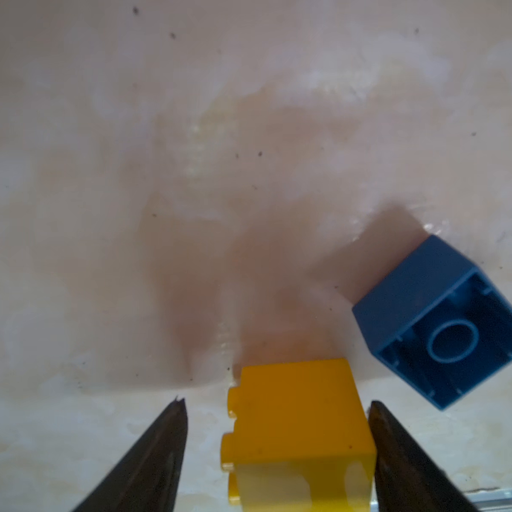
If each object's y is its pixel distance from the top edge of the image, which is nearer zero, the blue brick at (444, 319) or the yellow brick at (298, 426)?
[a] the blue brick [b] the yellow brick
a
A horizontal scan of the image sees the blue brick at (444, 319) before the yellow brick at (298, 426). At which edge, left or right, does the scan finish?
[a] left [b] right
a
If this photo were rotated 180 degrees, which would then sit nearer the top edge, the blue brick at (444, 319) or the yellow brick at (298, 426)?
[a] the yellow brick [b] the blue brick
a
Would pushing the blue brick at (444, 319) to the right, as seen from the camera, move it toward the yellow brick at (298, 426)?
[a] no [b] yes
a
